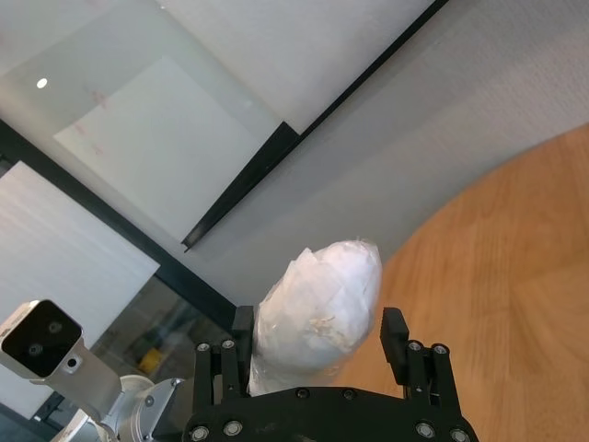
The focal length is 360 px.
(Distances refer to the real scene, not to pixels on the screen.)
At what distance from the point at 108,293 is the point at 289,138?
188.9cm

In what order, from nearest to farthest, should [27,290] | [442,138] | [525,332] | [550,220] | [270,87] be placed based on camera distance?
[525,332]
[550,220]
[442,138]
[270,87]
[27,290]

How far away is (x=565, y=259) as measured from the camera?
35.0cm

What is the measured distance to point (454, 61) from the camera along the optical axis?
49.3cm

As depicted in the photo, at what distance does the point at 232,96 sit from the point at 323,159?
0.245 metres

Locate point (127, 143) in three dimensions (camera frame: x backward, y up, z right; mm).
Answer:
(-1335, 295, -617)

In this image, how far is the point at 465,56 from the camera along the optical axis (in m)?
0.480

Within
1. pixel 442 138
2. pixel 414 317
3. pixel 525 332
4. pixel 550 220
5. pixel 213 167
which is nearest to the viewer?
pixel 525 332

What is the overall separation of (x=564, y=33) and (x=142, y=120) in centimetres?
106.8

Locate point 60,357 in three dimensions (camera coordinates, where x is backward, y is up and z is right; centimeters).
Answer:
(-25.8, -9.7, -16.8)

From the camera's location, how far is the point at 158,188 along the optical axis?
1521 millimetres

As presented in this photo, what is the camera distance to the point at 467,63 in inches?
19.09

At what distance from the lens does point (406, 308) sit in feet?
1.645

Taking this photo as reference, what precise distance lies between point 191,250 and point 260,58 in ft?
4.973

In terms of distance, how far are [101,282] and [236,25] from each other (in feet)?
6.584

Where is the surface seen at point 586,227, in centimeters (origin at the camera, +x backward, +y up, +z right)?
(-35.6, -0.5, 28.9)

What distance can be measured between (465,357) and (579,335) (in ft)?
0.342

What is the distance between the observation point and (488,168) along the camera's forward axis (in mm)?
591

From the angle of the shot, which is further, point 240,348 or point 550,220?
point 550,220

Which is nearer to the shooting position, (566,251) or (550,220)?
(566,251)

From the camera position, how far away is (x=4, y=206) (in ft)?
6.627

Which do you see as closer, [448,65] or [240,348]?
[240,348]

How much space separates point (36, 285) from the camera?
6.660 ft
